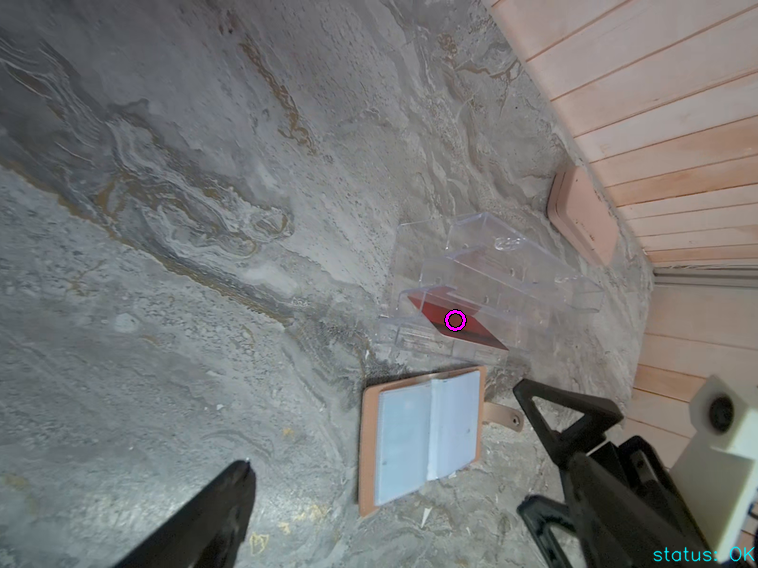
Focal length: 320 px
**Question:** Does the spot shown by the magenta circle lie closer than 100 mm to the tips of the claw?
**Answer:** Nope

